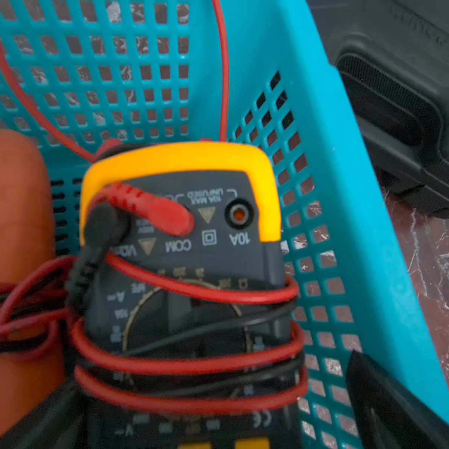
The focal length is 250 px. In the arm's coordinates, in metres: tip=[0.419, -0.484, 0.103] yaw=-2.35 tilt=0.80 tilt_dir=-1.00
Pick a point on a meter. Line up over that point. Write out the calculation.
Meter: pixel (222, 260)
Going straight down, the gripper lands at: (228, 365)
Error right in the image ~ -0.008 m
Error up in the image ~ 0.033 m
Image right, in the arm's axes = (cos(yaw), sin(yaw)) = (cos(-2.35), sin(-2.35)) = (-0.703, -0.711)
Image up, in the arm's axes = (-sin(yaw), cos(yaw)) = (0.711, -0.703)
Move = error right * image right + error up * image up = -0.008 * (-0.703, -0.711) + 0.033 * (0.711, -0.703) = (0.029, -0.018) m
Target = tip + move = (0.419, -0.484) + (0.029, -0.018) = (0.448, -0.502) m
Length of the move = sqrt(0.029**2 + (-0.018)**2) = 0.034 m
Lined up to begin with (within 0.02 m)? 0.034 >= 0.02, so no
